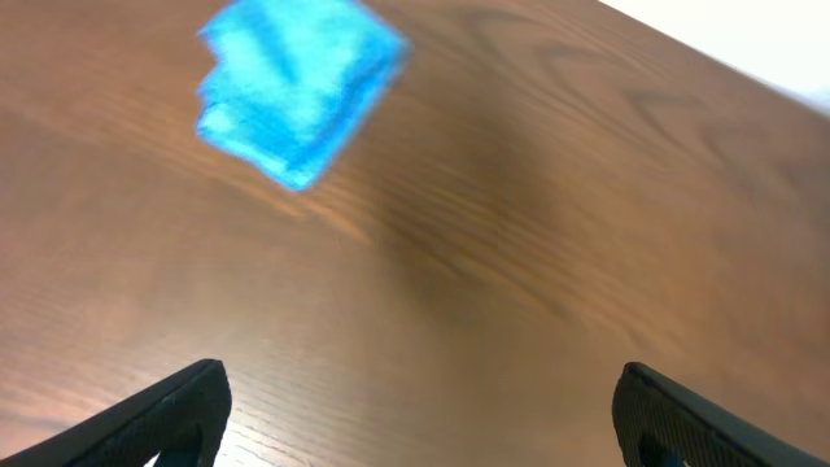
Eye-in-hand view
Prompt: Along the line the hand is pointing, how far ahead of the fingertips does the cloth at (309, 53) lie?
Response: about 0.282 m

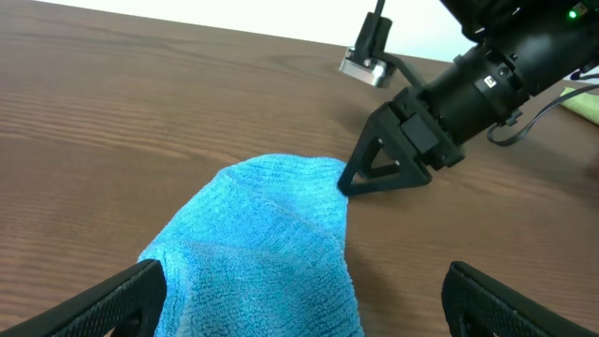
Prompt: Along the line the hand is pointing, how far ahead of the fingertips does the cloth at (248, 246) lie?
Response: about 0.101 m

